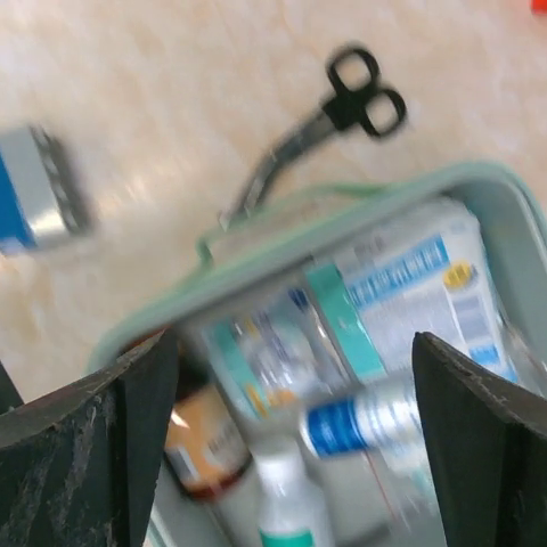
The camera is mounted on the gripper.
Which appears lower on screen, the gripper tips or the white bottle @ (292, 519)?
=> In the frame, the white bottle @ (292, 519) appears lower than the gripper tips.
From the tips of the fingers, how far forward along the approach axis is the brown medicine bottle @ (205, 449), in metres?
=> To be level with the brown medicine bottle @ (205, 449), the gripper must still advance 0.024 metres.
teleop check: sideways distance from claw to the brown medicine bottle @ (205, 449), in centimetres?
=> Compared with the fingertips, the brown medicine bottle @ (205, 449) sits off to the side by 5.4 centimetres to the left.
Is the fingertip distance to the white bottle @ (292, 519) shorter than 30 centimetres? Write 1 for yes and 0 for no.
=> 1
